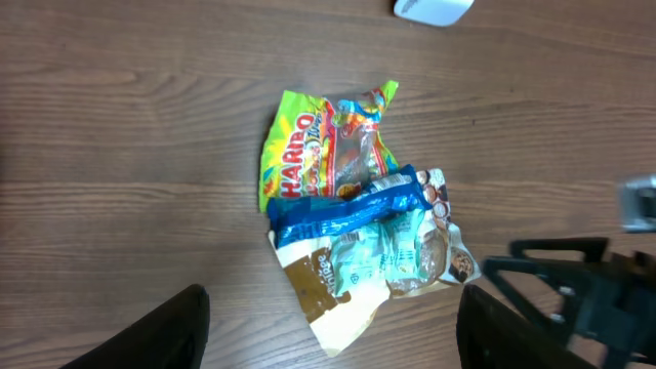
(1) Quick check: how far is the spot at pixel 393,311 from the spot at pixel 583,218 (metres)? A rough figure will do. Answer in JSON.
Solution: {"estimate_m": 0.34}
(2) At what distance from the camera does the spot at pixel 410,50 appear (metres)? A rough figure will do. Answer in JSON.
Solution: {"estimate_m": 0.44}
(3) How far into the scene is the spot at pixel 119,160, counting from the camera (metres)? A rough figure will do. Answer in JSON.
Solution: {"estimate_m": 0.36}
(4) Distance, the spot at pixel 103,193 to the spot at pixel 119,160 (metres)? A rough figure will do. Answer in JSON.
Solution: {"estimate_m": 0.04}
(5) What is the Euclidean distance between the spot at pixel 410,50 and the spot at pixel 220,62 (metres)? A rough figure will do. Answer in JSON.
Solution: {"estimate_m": 0.24}
